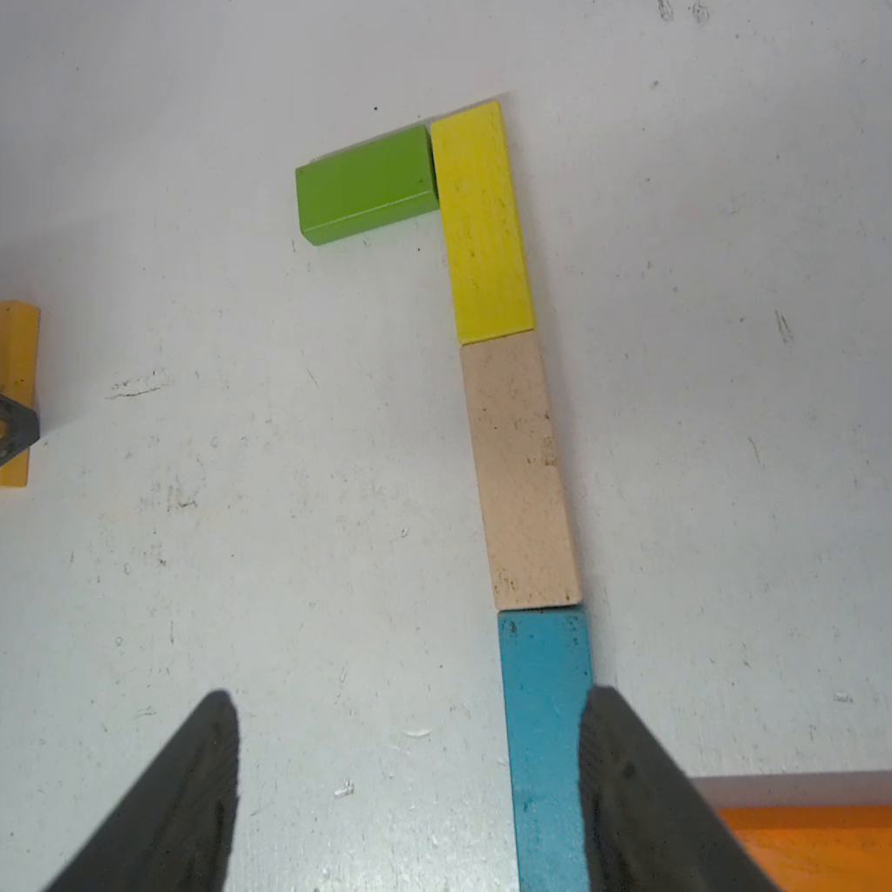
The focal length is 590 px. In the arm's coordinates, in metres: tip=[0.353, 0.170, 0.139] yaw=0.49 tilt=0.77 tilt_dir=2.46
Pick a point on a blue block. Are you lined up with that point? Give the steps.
Blue block: pixel (548, 715)
Going straight down, the gripper lands at: (498, 629)
Gap right in the picture ≈ 0.014 m
Gap up in the picture ≈ -0.023 m
Picture right, in the arm's axes = (cos(yaw), sin(yaw)) = (cos(0.49), sin(0.49)) = (0.882, 0.471)
Picture up, in the arm's axes = (-sin(yaw), cos(yaw)) = (-0.471, 0.882)
Move = gap right · picture right + gap up · picture up = 0.014 · (0.882, 0.471) + (-0.023) · (-0.471, 0.882) = (0.023, -0.014) m
Goal = tip + move = (0.353, 0.170) + (0.023, -0.014) = (0.376, 0.156) m
Distance to move = √(0.023² + (-0.014)²) = 0.027 m
Lined up (within 0.02 m)? 0.027 ≥ 0.02, so no
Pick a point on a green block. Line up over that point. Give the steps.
Green block: pixel (364, 182)
Going straight down, the gripper lands at: (498, 629)
Gap right in the picture ≈ -0.046 m
Gap up in the picture ≈ 0.158 m
Picture right, in the arm's axes = (cos(yaw), sin(yaw)) = (cos(0.49), sin(0.49)) = (0.882, 0.471)
Picture up, in the arm's axes = (-sin(yaw), cos(yaw)) = (-0.471, 0.882)
Move = gap right · picture right + gap up · picture up = -0.046 · (0.882, 0.471) + 0.158 · (-0.471, 0.882) = (-0.115, 0.118) m
Goal = tip + move = (0.353, 0.170) + (-0.115, 0.118) = (0.238, 0.288) m
Distance to move = √((-0.115)² + 0.118²) = 0.165 m
Lined up before moving (within 0.02 m)? 0.165 ≥ 0.02, so no
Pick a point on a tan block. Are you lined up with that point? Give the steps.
Tan block: pixel (519, 470)
Going straight down, the gripper lands at: (498, 629)
Gap right in the picture ≈ 0.009 m
Gap up in the picture ≈ 0.049 m
Picture right, in the arm's axes = (cos(yaw), sin(yaw)) = (cos(0.49), sin(0.49)) = (0.882, 0.471)
Picture up, in the arm's axes = (-sin(yaw), cos(yaw)) = (-0.471, 0.882)
Move = gap right · picture right + gap up · picture up = 0.009 · (0.882, 0.471) + 0.049 · (-0.471, 0.882) = (-0.015, 0.047) m
Goal = tip + move = (0.353, 0.170) + (-0.015, 0.047) = (0.338, 0.217) m
Distance to move = √((-0.015)² + 0.047²) = 0.049 m
Lined up (within 0.02 m)? 0.049 ≥ 0.02, so no
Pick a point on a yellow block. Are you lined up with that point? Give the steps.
Yellow block: pixel (481, 221)
Going straight down, the gripper lands at: (498, 629)
Gap right in the picture ≈ 0.000 m
Gap up in the picture ≈ 0.137 m
Picture right, in the arm's axes = (cos(yaw), sin(yaw)) = (cos(0.49), sin(0.49)) = (0.882, 0.471)
Picture up, in the arm's axes = (-sin(yaw), cos(yaw)) = (-0.471, 0.882)
Move = gap right · picture right + gap up · picture up = 0.000 · (0.882, 0.471) + 0.137 · (-0.471, 0.882) = (-0.065, 0.121) m
Goal = tip + move = (0.353, 0.170) + (-0.065, 0.121) = (0.288, 0.291) m
Distance to move = √((-0.065)² + 0.121²) = 0.137 m
Lined up (within 0.02 m)? 0.137 ≥ 0.02, so no
